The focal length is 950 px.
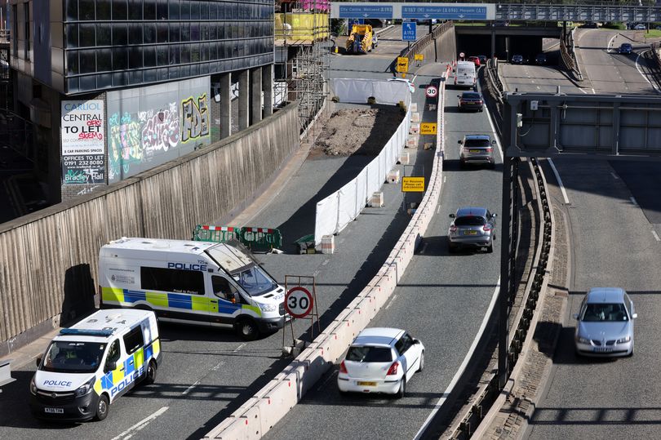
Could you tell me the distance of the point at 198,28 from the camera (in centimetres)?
4581

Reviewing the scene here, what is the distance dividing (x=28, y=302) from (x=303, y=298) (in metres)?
7.46

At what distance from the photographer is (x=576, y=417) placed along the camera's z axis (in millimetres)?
20938

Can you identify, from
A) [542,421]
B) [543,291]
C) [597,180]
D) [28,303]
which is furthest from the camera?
[597,180]

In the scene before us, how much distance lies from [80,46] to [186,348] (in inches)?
581

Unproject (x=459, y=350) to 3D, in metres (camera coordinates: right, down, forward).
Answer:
(3.45, 3.48, 25.23)

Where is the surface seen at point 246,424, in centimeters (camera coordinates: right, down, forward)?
(-162, 394, 1817)

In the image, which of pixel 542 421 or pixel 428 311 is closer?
pixel 542 421

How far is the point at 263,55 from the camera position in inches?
2288

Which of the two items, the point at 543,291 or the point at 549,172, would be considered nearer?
the point at 543,291

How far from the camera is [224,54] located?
1956 inches

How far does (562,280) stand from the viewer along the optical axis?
3338 cm

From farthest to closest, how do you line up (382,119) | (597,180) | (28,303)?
(382,119)
(597,180)
(28,303)

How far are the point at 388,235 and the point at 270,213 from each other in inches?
264

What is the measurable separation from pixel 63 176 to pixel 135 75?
211 inches

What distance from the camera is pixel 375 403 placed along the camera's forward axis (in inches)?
846

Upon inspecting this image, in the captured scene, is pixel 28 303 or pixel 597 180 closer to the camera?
pixel 28 303

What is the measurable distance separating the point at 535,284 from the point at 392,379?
430 inches

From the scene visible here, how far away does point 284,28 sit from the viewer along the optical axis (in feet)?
213

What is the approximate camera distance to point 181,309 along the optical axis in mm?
26516

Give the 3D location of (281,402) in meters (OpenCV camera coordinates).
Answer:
(-1.04, 3.91, 20.23)

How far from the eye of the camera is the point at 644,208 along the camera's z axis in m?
44.3

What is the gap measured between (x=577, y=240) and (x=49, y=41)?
73.5 ft
